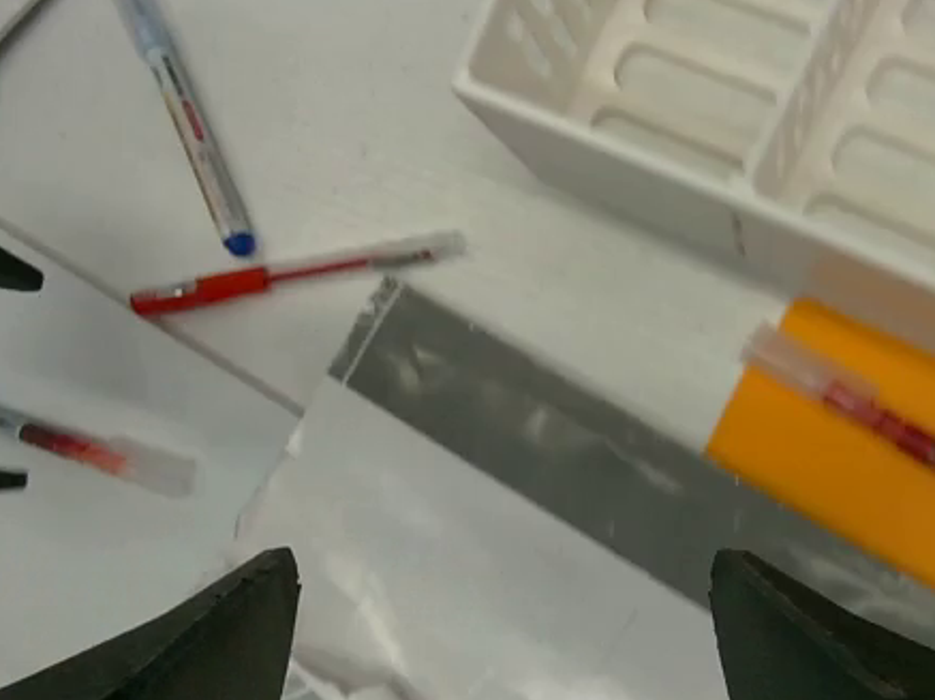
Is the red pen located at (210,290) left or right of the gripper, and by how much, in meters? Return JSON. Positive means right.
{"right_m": -0.117}
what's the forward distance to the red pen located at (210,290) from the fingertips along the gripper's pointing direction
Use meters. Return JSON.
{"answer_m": 0.187}
